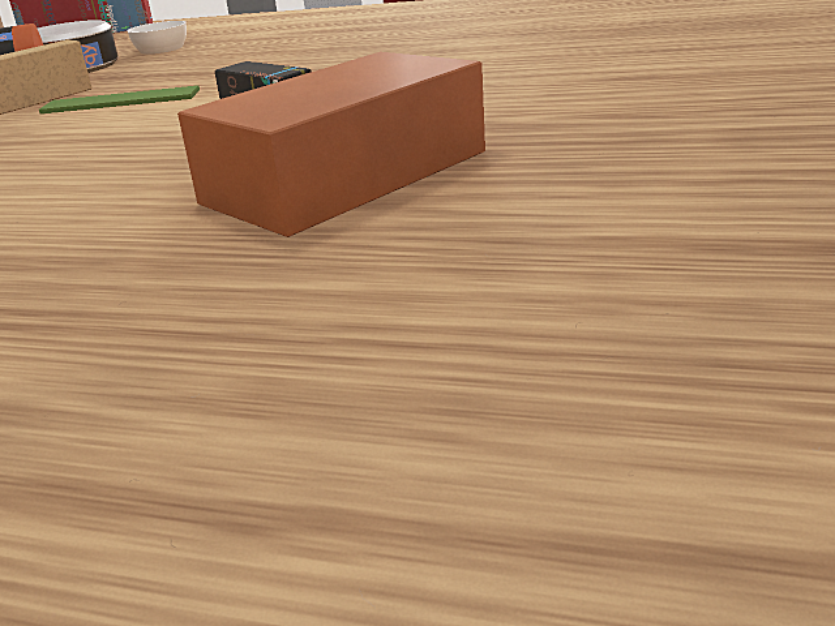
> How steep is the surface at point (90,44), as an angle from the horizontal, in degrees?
90
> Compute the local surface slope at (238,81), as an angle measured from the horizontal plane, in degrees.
89
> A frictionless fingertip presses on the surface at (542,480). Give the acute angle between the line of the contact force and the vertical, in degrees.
0
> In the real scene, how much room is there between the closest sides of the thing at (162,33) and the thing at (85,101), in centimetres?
16.8
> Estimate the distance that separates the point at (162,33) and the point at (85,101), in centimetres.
18.5
